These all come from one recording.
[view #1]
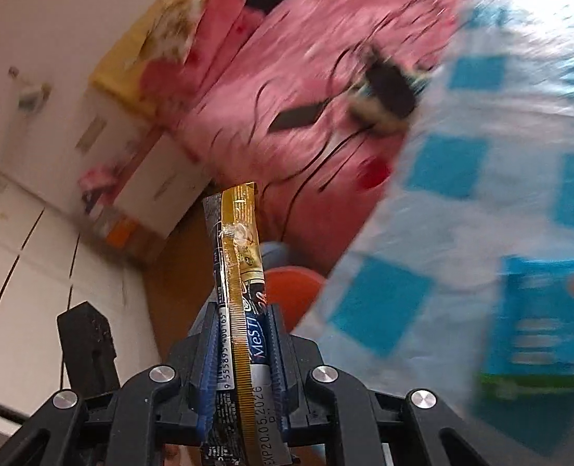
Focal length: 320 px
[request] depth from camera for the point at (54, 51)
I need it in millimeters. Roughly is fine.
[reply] around 1356 mm
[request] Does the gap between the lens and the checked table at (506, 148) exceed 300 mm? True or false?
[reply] false
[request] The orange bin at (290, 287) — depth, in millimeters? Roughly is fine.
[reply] around 377 mm
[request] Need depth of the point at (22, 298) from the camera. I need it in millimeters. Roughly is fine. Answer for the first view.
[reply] around 960 mm
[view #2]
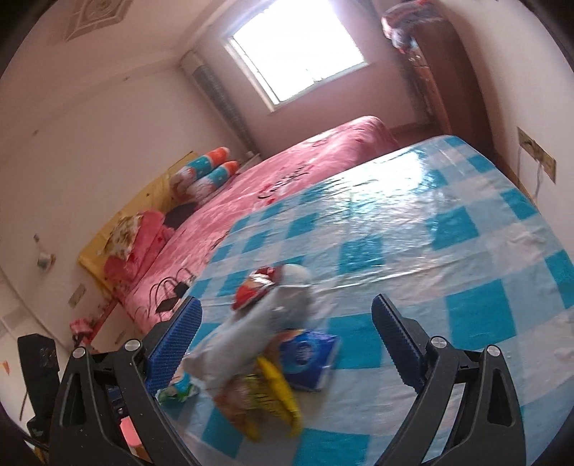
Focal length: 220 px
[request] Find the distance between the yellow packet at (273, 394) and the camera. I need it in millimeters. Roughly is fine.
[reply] around 130 mm
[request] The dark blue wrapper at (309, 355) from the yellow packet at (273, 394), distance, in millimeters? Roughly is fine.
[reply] around 52 mm
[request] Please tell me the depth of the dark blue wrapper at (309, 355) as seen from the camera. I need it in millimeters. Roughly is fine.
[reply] around 172 mm
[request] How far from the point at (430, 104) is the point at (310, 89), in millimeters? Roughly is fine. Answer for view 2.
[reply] around 1382 mm
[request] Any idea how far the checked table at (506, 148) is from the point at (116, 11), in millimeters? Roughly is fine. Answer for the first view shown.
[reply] around 2190 mm
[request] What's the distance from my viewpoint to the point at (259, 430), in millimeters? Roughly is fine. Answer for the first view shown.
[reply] around 84 mm
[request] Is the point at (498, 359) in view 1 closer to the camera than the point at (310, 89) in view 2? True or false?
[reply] true
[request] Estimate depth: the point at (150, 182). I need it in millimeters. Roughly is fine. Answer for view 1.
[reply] around 1654 mm
